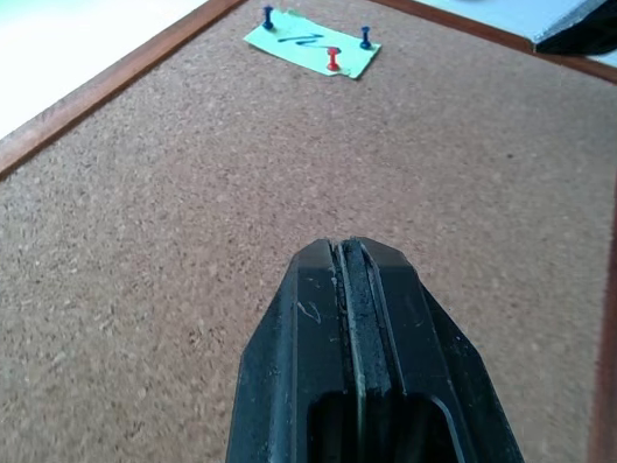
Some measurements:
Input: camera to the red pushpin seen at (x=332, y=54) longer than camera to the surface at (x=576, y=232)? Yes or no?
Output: Yes
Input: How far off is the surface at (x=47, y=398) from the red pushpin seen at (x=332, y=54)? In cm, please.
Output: 23.8 centimeters
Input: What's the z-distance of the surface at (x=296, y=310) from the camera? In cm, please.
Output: 6.9 centimeters
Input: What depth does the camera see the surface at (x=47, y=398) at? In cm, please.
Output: 15.1 centimeters
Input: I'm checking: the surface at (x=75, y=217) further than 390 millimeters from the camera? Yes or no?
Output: No
